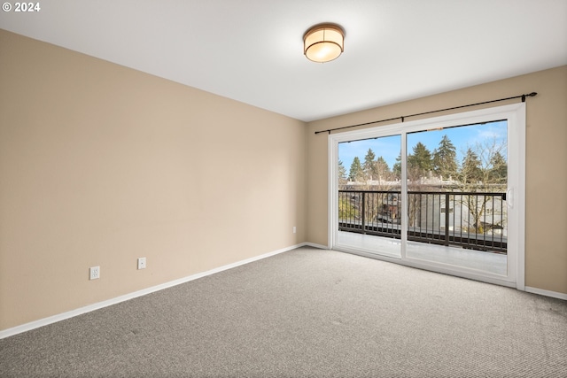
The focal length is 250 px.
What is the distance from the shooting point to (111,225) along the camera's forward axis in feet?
8.23

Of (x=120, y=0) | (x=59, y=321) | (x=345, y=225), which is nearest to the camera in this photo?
(x=120, y=0)

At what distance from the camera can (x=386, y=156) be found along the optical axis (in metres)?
4.35

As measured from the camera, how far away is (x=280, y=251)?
4383 mm

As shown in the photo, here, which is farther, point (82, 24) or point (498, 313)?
point (498, 313)

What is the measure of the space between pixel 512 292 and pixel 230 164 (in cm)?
371

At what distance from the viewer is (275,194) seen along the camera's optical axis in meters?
4.31

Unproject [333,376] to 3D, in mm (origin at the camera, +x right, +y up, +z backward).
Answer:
(307, -1152, -1537)

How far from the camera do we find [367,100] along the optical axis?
3.64m

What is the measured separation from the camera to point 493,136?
10.6 ft

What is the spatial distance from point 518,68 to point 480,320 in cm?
258

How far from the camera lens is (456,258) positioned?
392cm

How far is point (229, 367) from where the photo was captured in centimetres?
161

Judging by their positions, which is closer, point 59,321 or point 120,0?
point 120,0

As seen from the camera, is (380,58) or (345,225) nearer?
(380,58)

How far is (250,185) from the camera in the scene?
12.7 ft

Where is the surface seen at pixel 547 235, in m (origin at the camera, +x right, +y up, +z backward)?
(2.83, -0.49, -2.68)

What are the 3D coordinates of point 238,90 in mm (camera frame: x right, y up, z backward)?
(-589, 1294, -3299)

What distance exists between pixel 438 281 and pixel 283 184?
264 cm

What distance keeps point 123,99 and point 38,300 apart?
1974 millimetres

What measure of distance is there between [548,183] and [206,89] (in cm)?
407

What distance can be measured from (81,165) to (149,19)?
4.75 feet

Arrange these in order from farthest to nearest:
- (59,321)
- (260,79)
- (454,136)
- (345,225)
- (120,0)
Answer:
(345,225) > (454,136) > (260,79) > (59,321) > (120,0)
